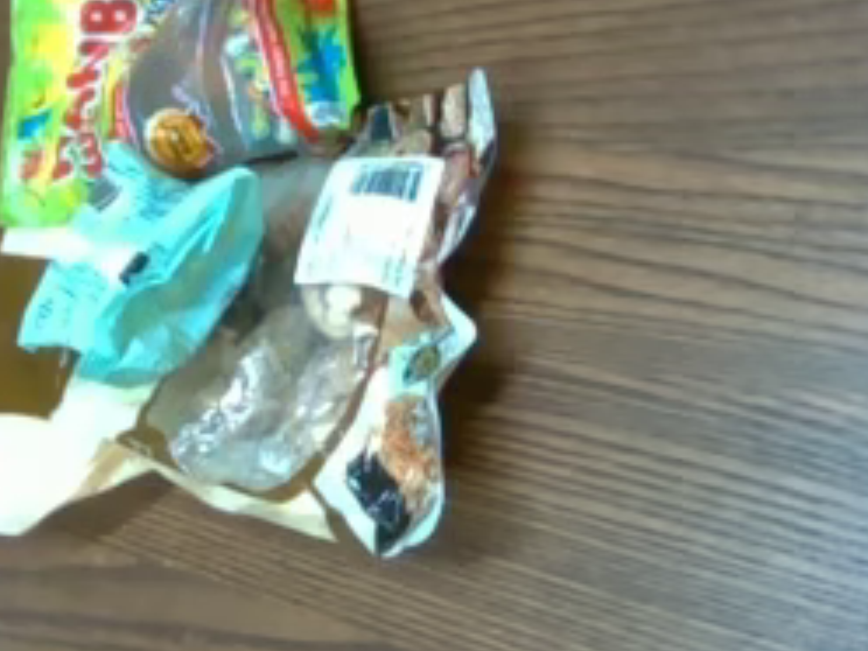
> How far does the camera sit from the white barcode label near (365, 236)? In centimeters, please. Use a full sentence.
The distance between the lens and the white barcode label near (365, 236) is 35.4 cm.
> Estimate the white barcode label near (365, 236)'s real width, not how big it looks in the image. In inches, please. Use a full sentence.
The white barcode label near (365, 236) has a width of 1.4 in.
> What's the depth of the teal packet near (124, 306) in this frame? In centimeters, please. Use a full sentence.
Relative to the camera, the teal packet near (124, 306) sits at a depth of 31.4 cm.
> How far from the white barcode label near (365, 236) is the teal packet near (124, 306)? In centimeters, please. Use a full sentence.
Taking depth into account, the teal packet near (124, 306) and the white barcode label near (365, 236) are 8.1 cm apart.
